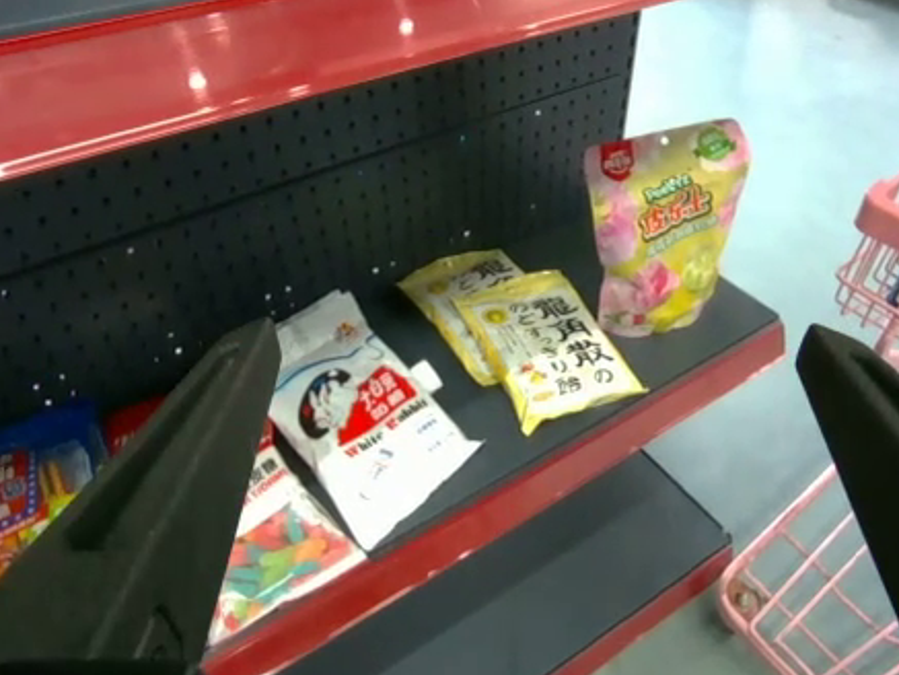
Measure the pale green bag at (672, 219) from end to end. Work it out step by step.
Physical size ≈ 20.2 cm
Endpoints: (664, 130), (682, 327)
Size in the image = √((682 - 664)² + (327 - 130)²) = 198 px
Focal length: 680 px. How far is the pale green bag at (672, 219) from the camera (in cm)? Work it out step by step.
Depth = focal length × physical size / size in the image = 680 × 20.2 / 198 = 69.4 cm
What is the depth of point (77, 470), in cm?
56.6
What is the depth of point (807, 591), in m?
1.02
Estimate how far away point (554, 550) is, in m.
0.94
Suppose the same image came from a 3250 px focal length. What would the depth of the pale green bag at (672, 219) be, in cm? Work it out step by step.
Depth = focal length × physical size / size in the image = 3250 × 20.2 / 198 = 331.6 cm
